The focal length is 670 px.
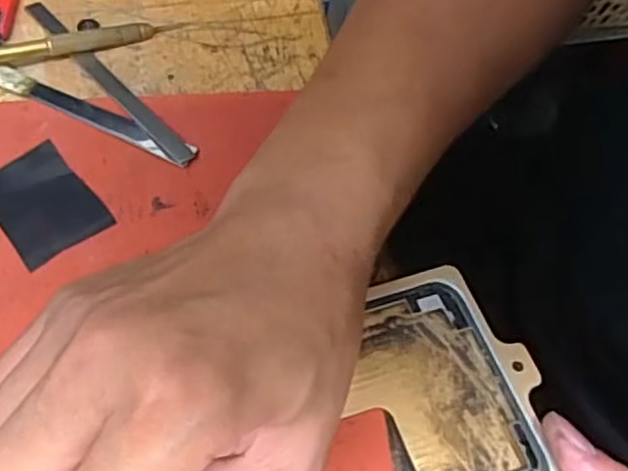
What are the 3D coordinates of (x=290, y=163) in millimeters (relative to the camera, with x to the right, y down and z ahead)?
(-9, -25, 230)

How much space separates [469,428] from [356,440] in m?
0.04

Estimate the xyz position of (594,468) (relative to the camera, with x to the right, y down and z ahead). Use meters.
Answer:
(0.085, 0.072, 0.224)

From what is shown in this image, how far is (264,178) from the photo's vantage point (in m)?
0.23

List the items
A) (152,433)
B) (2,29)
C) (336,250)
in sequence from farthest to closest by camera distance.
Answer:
(2,29), (336,250), (152,433)

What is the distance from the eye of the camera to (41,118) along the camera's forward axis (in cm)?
28.2

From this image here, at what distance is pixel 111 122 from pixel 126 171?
0.088 ft

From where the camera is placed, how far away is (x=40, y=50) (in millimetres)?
296

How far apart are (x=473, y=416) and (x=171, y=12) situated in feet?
0.76

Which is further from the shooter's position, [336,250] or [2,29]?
[2,29]

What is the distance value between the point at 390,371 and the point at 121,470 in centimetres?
11.5

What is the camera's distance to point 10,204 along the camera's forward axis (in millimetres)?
263

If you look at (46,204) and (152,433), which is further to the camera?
(46,204)

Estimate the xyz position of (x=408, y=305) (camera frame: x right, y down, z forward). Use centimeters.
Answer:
(3.4, 2.6, 25.5)

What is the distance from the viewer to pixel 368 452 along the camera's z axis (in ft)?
0.76

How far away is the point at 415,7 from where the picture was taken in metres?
0.26

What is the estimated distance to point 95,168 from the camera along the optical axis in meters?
0.28

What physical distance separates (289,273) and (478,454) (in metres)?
0.10

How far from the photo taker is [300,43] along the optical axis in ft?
1.07

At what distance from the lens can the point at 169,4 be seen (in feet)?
1.09

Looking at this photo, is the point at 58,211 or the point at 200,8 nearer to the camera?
the point at 58,211

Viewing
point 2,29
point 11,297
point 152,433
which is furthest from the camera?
point 2,29

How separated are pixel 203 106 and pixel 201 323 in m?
0.15
